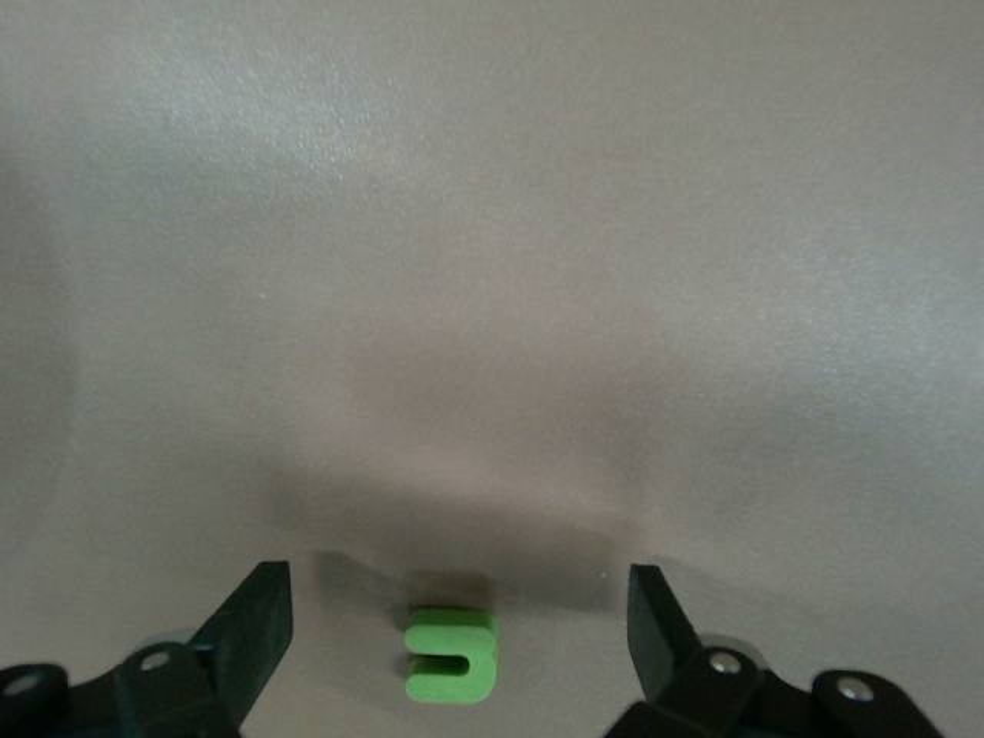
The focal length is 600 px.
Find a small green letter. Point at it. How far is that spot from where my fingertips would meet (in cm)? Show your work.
Where the fingertips would meet: pixel (459, 600), depth ≈ 16.4 cm
Small green letter: pixel (452, 641), depth ≈ 15.3 cm
Forward = object depth − fingertip depth = 15.3 − 16.4 = -1.1 cm
Right of the fingertips ≈ -0.1 cm
Down from the fingertips ≈ 0.7 cm
Distance = √(forward² + right² + down²) = √((-1.1)² + (-0.1)² + 0.7²) = 1.3 cm
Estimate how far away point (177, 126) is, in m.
0.142
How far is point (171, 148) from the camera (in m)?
0.143
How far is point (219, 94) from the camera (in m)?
0.140
